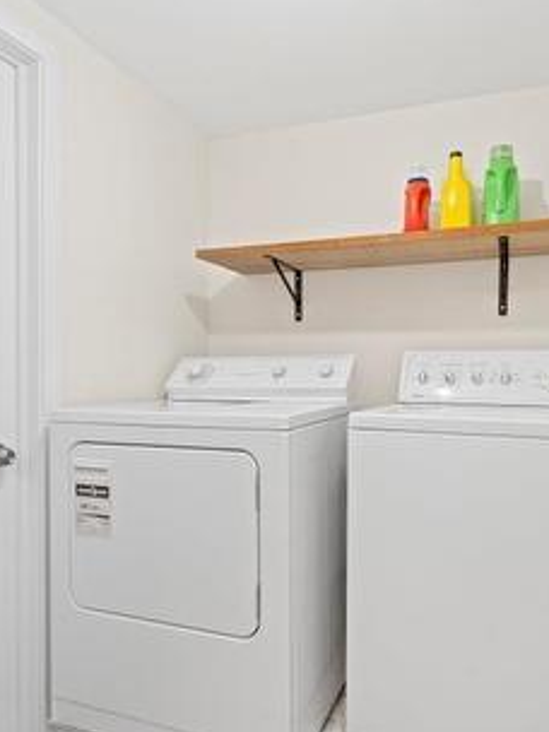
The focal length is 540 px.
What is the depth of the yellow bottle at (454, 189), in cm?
200.4
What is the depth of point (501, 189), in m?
1.924
